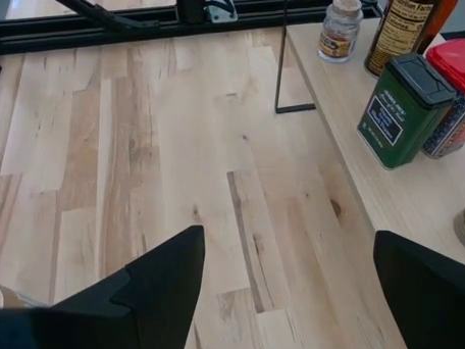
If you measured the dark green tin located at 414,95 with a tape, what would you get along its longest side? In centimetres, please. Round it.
approx. 8 cm

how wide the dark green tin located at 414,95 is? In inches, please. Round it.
approx. 2 in

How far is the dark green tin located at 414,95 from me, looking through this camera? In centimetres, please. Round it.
approx. 25 cm

